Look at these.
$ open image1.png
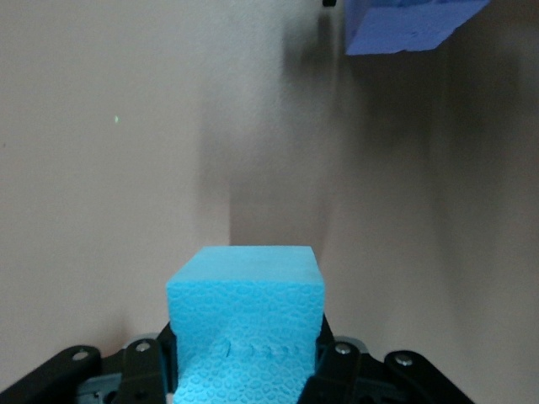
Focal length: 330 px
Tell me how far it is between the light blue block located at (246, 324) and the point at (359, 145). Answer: 14.5 centimetres or so.
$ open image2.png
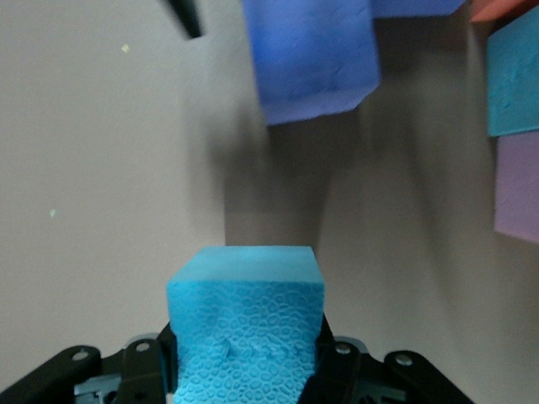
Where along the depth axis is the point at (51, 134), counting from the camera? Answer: The depth is 21.6 centimetres.
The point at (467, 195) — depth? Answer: 21.4 centimetres, roughly.
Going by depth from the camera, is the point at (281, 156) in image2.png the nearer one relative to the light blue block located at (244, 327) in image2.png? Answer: No
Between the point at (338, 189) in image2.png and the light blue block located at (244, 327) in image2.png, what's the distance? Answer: Looks like 12.3 centimetres.
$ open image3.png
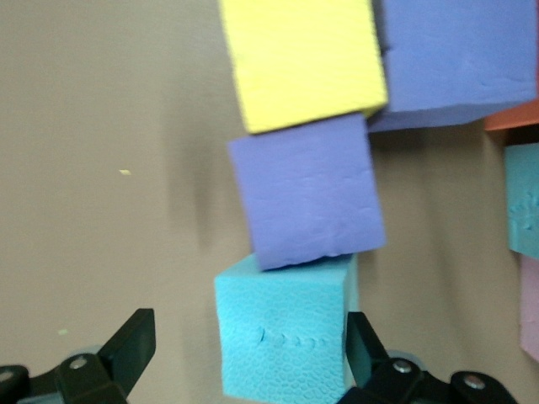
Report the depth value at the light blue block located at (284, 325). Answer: I'd estimate 13.5 centimetres.
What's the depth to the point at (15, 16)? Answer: I'd estimate 20.0 centimetres.
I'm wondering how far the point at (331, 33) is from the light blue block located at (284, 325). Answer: 12.1 centimetres
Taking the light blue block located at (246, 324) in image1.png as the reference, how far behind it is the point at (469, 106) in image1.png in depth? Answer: By about 9.2 centimetres.
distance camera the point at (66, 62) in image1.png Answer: Its depth is about 21.6 centimetres.
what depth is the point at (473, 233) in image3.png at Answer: Depth: 19.4 centimetres.
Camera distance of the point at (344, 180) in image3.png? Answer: About 14.0 centimetres from the camera.
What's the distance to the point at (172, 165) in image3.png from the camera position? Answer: Roughly 20.4 centimetres from the viewpoint.
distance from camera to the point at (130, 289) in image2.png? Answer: Its depth is about 22.6 centimetres.
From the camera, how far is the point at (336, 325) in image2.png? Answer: It's roughly 22.5 centimetres from the lens.
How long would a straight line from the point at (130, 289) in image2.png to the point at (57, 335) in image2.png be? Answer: Best guess: 6.5 centimetres.
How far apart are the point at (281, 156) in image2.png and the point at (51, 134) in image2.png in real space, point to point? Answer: Estimated: 15.4 centimetres.
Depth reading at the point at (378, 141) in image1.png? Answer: It's about 21.7 centimetres away.
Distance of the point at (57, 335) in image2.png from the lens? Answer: The depth is 23.1 centimetres.
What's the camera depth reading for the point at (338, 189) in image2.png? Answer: The camera is 21.5 centimetres from the point at (338, 189) in image2.png.
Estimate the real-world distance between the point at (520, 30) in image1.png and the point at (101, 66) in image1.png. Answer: roughly 27.3 centimetres
